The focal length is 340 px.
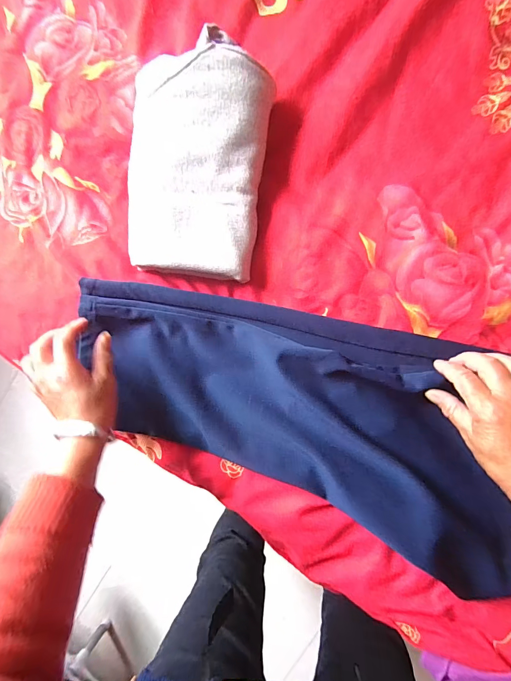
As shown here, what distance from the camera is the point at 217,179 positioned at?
0.388 metres

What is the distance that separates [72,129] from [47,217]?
11.8 cm

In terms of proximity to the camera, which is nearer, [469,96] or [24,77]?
[469,96]

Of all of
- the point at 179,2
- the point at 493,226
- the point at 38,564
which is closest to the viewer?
the point at 38,564

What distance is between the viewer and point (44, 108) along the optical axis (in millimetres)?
446

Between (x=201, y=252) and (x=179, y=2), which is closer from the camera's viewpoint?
(x=201, y=252)

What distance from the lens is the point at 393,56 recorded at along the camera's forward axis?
40.4 centimetres

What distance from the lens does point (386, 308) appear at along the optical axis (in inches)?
15.54

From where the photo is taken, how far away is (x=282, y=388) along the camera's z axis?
0.390 meters

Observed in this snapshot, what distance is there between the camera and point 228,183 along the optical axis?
1.279 ft

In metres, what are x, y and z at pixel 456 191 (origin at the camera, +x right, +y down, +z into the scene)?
(0.235, -0.174, 0.393)

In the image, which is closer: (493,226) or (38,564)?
(38,564)

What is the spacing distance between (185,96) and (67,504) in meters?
0.435

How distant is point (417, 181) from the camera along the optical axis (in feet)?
1.306

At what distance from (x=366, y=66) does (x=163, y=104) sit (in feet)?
0.818

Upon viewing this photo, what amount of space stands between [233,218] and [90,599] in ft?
3.875

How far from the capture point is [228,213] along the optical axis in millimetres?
393

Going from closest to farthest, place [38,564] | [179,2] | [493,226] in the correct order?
[38,564], [493,226], [179,2]

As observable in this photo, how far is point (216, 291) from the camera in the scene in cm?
43.3

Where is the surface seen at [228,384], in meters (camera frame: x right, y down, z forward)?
(-0.034, 0.054, 0.412)

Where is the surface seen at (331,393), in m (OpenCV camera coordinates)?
(0.087, 0.060, 0.382)

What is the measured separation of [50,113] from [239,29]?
271mm

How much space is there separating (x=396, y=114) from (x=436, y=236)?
160mm
